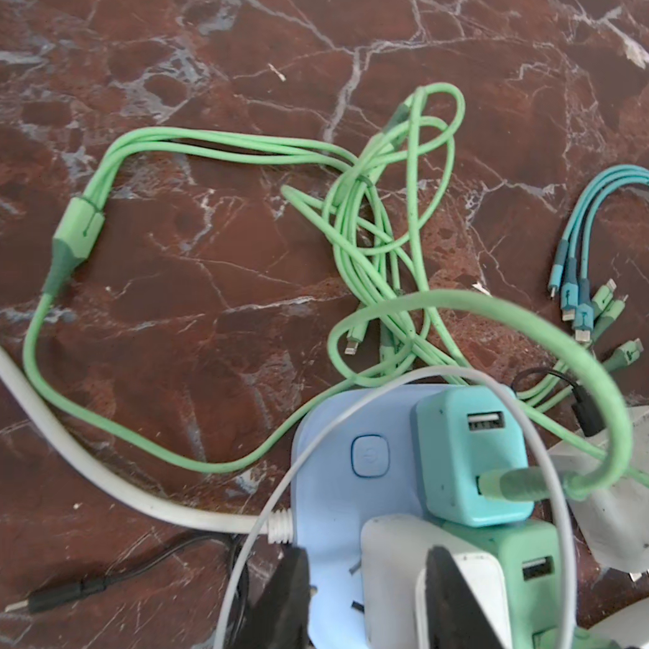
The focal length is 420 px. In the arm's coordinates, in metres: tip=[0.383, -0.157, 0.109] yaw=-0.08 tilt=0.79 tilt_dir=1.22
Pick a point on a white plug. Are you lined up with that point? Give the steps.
White plug: at (391, 583)
Going straight down, the gripper lands at: (317, 530)
Error right in the picture ~ 0.016 m
Error up in the picture ~ -0.010 m
Picture right, in the arm's axes = (cos(yaw), sin(yaw)) = (cos(-0.08), sin(-0.08)) = (0.997, -0.080)
Picture up, in the arm's axes = (-sin(yaw), cos(yaw)) = (0.080, 0.997)
Move = error right * picture right + error up * picture up = 0.016 * (0.997, -0.080) + (-0.010) * (0.080, 0.997) = (0.015, -0.011) m
Target = tip + move = (0.383, -0.157) + (0.015, -0.011) = (0.398, -0.168) m
Distance to move = sqrt(0.015**2 + (-0.011)**2) = 0.019 m
Lined up (within 0.02 m)? 0.019 < 0.02, so yes
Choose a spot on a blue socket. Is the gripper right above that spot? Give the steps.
Blue socket: at (331, 498)
Going straight down, the gripper lands at: (317, 530)
Error right in the picture ~ 0.004 m
Error up in the picture ~ 0.010 m
Picture right, in the arm's axes = (cos(yaw), sin(yaw)) = (cos(-0.08), sin(-0.08)) = (0.997, -0.080)
Picture up, in the arm's axes = (-sin(yaw), cos(yaw)) = (0.080, 0.997)
Move = error right * picture right + error up * picture up = 0.004 * (0.997, -0.080) + 0.010 * (0.080, 0.997) = (0.005, 0.010) m
Target = tip + move = (0.383, -0.157) + (0.005, 0.010) = (0.388, -0.147) m
Distance to move = sqrt(0.005**2 + 0.010**2) = 0.011 m
Lined up (within 0.02 m)? 0.011 < 0.02, so yes
